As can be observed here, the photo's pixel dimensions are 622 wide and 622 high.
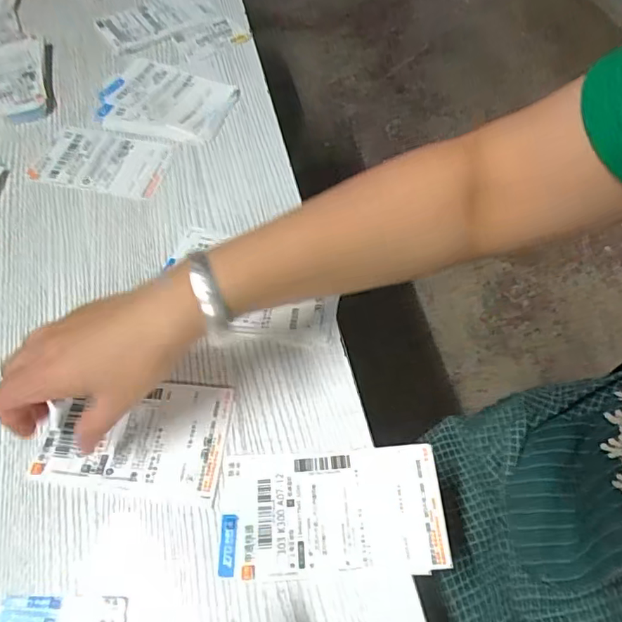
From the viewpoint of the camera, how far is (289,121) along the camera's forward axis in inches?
52.84

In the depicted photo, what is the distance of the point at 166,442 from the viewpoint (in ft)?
1.17

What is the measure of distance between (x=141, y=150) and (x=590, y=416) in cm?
47.4

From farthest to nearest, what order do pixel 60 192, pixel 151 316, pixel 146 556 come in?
pixel 60 192 > pixel 146 556 > pixel 151 316

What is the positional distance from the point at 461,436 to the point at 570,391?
99 mm

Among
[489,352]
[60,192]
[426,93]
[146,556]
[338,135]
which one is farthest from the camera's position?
[426,93]

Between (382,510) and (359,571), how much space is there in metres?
0.04

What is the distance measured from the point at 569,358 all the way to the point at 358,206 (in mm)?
955

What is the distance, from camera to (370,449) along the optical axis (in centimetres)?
34.6

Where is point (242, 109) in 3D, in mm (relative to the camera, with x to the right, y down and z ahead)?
(-71, -207, 530)

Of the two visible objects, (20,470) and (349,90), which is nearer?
(20,470)

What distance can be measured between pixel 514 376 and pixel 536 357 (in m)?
0.07

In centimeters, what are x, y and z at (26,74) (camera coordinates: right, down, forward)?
(-30.5, -25.3, 55.4)

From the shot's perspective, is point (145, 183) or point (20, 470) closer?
point (20, 470)

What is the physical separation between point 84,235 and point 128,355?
22.1 centimetres

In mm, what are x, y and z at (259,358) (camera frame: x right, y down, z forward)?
(-39, 36, 386)

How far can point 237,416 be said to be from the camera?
0.36 metres

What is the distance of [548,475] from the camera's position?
1.255ft

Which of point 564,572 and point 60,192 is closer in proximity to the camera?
point 564,572

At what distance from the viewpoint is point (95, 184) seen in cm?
48.9

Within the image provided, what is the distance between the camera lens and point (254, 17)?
159.4cm

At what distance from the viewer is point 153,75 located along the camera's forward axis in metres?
0.56

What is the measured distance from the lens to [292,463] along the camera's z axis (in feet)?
1.13
